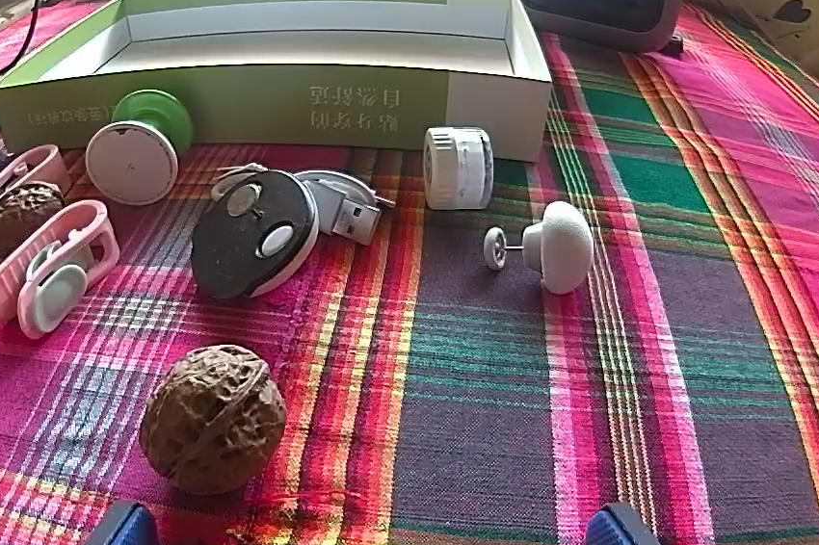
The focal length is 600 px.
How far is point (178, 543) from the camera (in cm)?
11.6
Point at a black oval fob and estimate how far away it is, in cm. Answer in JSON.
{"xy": [253, 233], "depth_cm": 15.8}
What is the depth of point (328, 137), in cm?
21.6
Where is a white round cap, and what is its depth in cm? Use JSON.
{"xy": [460, 167], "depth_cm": 17.3}
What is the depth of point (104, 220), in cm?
16.6
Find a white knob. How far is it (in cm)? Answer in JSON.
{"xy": [564, 245], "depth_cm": 15.1}
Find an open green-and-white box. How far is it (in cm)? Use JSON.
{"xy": [274, 91], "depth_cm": 20.2}
